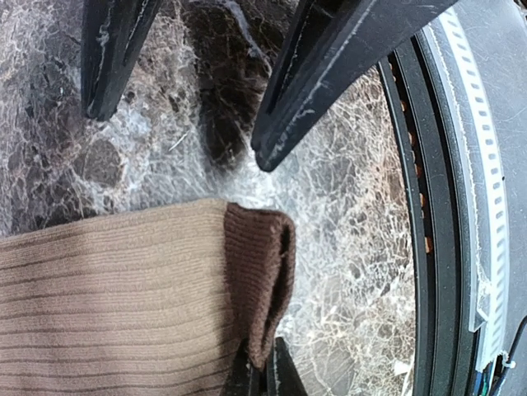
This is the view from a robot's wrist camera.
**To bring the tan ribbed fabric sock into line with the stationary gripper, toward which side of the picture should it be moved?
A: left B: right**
B

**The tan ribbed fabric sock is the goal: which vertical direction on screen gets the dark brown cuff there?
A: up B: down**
B

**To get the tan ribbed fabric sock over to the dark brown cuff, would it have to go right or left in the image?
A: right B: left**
A

